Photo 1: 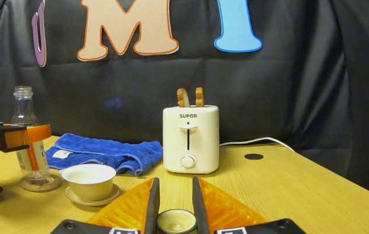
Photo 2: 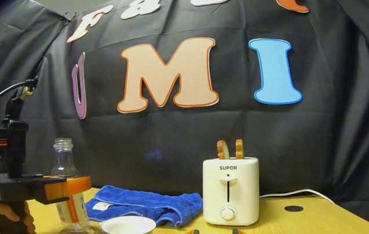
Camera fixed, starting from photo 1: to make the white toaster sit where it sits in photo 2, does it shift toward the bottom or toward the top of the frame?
Toward the bottom.
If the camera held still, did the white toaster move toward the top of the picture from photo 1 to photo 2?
No.
